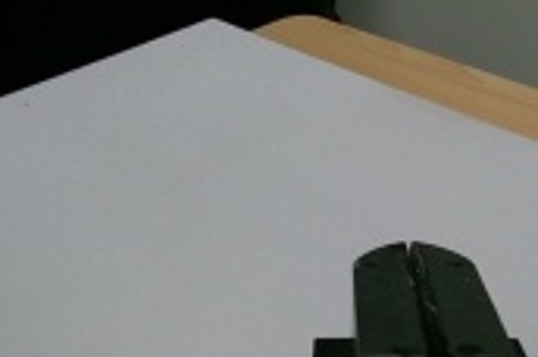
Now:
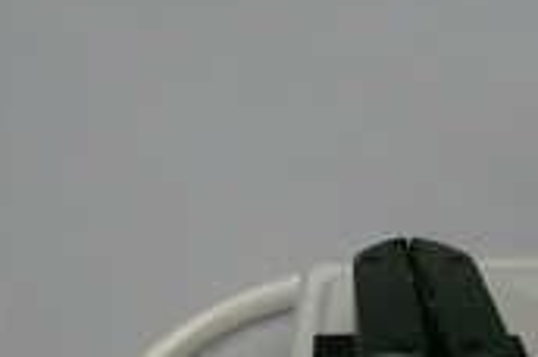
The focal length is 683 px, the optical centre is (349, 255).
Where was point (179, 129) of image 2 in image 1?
[165, 343]
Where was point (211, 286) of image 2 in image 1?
out of view
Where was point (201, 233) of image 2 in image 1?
out of view
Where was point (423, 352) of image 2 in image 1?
on the gripper
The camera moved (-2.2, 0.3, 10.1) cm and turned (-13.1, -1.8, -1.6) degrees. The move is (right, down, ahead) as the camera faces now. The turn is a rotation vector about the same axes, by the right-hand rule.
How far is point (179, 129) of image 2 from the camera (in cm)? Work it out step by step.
Same point in image 1: (165, 343)
Lens distortion: small
Corrected for the turn = (165, 343) rotated by (13.1, 1.8, 1.6) degrees = (188, 181)
Shift in y = 181 − 129 = 52 px
Pixels from centre = 181 − 255 = -74 px
Depth = (focal length × move down − pixels from centre × move ahead) ÷ shift = (683 × 0.3 − (-74) × 10.1) ÷ 52 = (204.9 − (-747.4)) ÷ 52 = 952.3 ÷ 52 = 18.3 cm
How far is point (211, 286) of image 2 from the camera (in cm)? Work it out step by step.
Same point in image 1: out of view, so can't triangulate
Depth ≈ 15.2 cm
